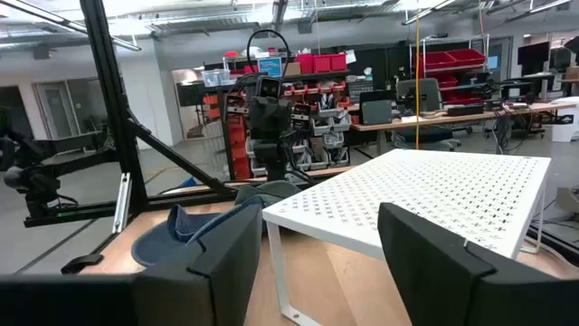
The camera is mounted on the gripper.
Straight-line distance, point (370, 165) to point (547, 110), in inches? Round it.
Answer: 112 in
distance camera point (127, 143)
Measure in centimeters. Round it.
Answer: 71 cm
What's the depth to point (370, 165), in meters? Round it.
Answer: 0.46 m
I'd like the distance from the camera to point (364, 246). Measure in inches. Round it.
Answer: 9 in
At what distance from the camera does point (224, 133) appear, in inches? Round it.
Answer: 111 in
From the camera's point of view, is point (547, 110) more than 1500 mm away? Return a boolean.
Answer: True
